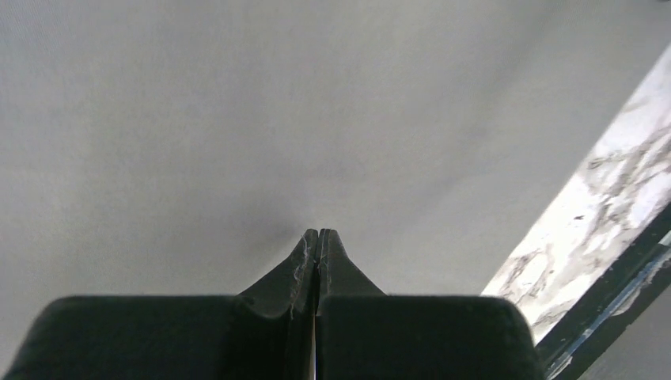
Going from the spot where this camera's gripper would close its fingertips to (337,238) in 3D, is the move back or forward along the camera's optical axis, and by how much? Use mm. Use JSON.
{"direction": "back", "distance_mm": 18}

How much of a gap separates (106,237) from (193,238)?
0.037 meters

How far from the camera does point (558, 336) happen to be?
35.0 cm

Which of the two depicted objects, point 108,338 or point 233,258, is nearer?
point 108,338

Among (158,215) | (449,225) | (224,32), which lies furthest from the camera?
(449,225)

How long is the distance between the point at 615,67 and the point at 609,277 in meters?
0.221

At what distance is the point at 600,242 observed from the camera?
302mm

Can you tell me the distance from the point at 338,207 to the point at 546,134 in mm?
142

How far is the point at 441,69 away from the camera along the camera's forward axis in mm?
177

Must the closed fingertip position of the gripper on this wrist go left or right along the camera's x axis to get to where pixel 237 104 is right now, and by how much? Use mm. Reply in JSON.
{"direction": "left", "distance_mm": 38}

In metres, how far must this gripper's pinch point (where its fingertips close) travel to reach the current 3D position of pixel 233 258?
0.059

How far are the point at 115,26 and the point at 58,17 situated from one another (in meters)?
0.017

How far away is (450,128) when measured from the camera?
0.192 metres

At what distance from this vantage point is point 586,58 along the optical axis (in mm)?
204

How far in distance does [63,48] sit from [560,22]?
239mm

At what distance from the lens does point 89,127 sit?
5.43 inches

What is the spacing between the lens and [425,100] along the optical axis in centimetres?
18.1

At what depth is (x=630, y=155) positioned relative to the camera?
0.264 meters

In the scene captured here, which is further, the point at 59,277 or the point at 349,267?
the point at 59,277

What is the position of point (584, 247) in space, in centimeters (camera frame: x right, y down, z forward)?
(21.5, 4.7, 29.7)

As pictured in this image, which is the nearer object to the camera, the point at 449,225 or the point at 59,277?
the point at 59,277

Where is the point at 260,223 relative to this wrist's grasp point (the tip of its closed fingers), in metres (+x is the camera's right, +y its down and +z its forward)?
(-0.033, -0.003, 0.028)

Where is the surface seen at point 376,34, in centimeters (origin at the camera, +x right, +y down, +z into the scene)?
(1.8, -7.5, 16.0)

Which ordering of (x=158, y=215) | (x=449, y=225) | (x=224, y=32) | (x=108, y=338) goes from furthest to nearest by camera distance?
(x=449, y=225)
(x=158, y=215)
(x=224, y=32)
(x=108, y=338)

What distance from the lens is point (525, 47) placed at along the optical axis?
0.617 ft

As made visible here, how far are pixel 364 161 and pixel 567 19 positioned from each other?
14.1 cm

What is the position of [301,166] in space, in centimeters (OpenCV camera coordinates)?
(-1.9, -1.4, 17.3)
